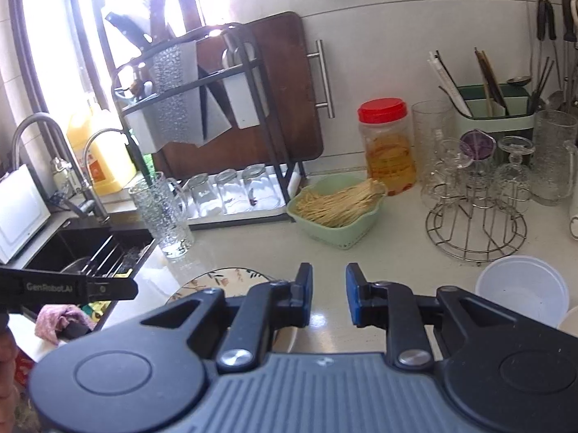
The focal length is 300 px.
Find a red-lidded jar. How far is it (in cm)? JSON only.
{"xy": [384, 117], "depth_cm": 51.0}
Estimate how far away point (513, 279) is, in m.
0.326
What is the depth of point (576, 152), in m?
0.343
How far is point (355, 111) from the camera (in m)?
0.602
